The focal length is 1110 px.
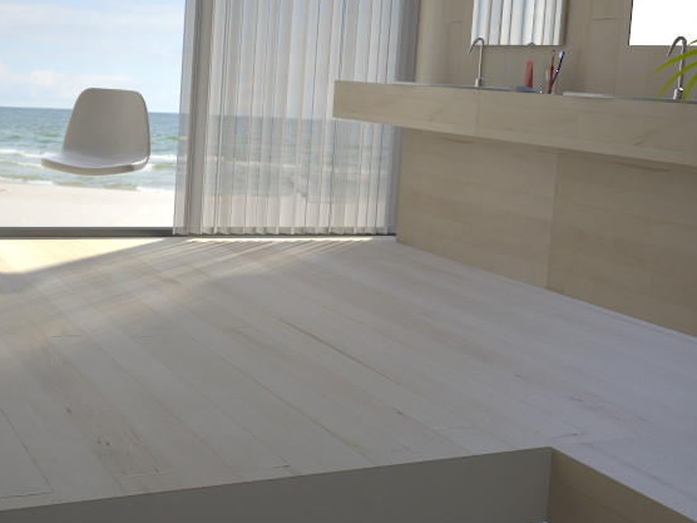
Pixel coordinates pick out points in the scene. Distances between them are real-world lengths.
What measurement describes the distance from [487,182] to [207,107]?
1.30m

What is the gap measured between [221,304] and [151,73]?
11717 mm

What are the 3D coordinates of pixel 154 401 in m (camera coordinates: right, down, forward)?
(-0.45, 0.33, 2.61)

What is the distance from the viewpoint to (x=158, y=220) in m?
15.3

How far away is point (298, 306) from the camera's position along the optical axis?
3.79 meters

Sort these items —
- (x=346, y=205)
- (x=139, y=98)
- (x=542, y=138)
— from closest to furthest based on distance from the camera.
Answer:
(x=542, y=138) < (x=139, y=98) < (x=346, y=205)

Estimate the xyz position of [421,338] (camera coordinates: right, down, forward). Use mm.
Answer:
(227, 235, 3452)

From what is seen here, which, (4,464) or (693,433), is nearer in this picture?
(4,464)

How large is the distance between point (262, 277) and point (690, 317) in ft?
5.17

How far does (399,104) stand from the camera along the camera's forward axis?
15.3 feet

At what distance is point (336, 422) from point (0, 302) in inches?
57.9

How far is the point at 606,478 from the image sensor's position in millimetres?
2326

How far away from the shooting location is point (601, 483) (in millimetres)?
2339

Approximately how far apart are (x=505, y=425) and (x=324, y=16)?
3.05m

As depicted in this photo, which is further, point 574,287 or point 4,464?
point 574,287

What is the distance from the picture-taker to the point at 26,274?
403 cm

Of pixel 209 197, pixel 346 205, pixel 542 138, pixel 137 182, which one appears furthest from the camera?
pixel 137 182

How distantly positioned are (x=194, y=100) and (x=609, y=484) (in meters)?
3.19

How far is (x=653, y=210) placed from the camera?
3898 mm

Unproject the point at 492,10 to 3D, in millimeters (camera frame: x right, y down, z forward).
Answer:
(645, -1125, 4918)

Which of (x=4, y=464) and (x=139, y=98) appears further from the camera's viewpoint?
(x=139, y=98)

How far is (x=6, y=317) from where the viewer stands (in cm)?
334

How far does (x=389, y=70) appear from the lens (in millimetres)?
5427
